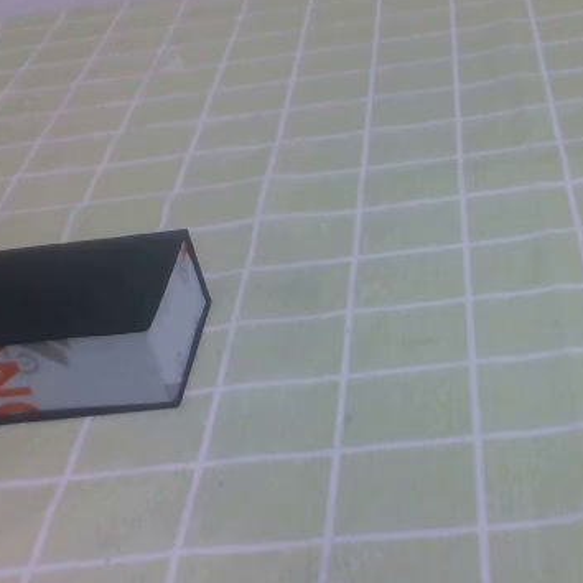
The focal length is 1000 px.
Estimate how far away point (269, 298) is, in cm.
41.1
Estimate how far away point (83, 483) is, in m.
0.352
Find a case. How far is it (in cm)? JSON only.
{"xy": [40, 335], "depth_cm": 35.5}
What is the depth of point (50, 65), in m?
0.647
